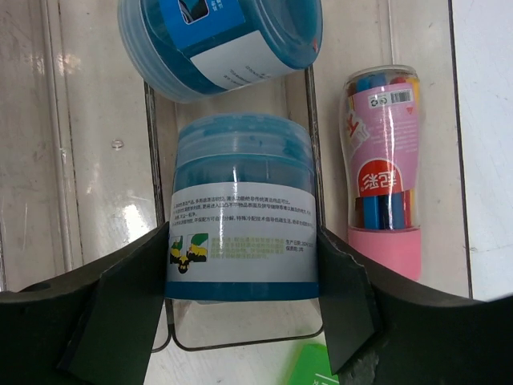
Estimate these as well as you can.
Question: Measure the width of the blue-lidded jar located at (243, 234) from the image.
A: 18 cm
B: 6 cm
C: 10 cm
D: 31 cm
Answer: B

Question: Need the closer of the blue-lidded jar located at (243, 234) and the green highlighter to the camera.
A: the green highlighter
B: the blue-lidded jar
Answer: B

